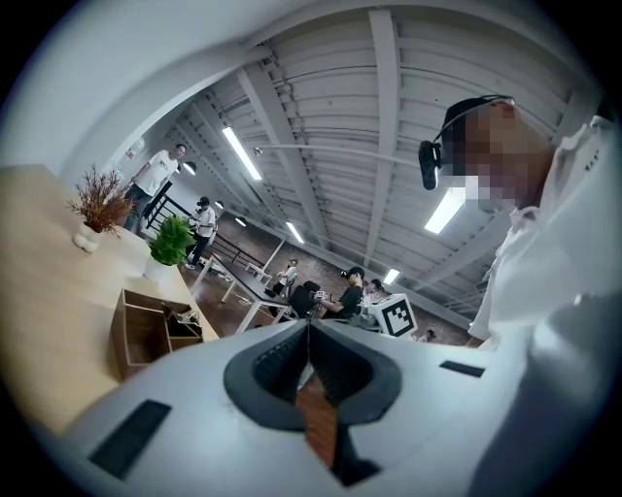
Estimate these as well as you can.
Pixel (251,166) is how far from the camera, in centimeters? 236.7 cm.
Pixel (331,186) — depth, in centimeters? 270.1 cm.
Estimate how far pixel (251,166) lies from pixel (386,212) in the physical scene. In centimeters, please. 258.1 cm.
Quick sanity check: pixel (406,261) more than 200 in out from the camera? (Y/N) N.
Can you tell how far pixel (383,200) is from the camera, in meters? 1.878 m.
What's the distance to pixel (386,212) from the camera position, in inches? 95.1 in.
